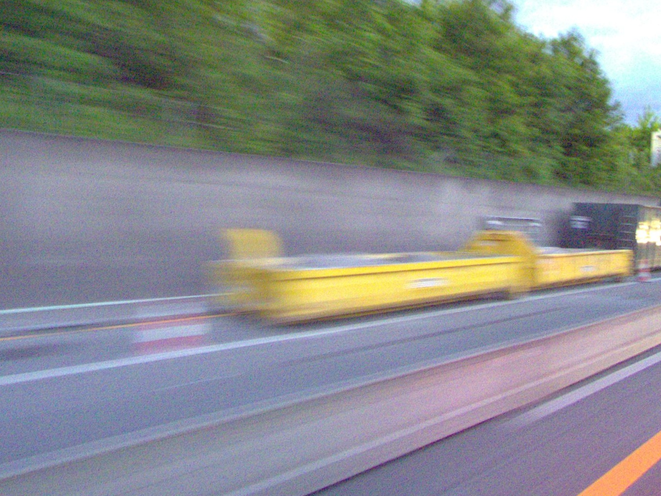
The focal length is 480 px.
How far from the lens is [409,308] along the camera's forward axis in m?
9.29

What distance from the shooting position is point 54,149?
27.9 feet

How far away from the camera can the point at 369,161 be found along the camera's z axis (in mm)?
13818

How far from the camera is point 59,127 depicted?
9838 mm

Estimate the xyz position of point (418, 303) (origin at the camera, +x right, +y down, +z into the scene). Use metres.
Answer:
(1.77, 1.06, 9.53)

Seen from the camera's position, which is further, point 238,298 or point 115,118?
point 115,118

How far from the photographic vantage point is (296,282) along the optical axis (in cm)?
695

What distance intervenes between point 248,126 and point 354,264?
16.3 feet

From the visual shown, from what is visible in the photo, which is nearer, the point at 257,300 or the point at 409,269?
the point at 257,300

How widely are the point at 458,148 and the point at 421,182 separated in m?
5.37

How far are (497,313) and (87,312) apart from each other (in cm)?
708

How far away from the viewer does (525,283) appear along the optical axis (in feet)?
34.4

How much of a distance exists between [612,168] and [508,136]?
1234 cm

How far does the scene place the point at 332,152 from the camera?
13.4 meters

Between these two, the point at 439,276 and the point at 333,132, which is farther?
the point at 333,132

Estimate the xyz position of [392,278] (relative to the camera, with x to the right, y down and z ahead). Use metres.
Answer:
(1.06, 0.49, 8.10)

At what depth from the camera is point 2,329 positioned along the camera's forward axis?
690cm

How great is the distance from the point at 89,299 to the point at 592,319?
8779 mm

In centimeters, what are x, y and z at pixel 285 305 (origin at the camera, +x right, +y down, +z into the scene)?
(-66, 81, 716)

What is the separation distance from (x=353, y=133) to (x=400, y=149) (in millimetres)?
2411

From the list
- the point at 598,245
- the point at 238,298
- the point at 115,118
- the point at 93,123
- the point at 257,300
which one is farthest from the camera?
the point at 598,245

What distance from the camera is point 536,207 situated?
60.5ft

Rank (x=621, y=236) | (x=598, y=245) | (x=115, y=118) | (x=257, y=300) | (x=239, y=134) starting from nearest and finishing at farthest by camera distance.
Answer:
(x=257, y=300) < (x=115, y=118) < (x=239, y=134) < (x=598, y=245) < (x=621, y=236)
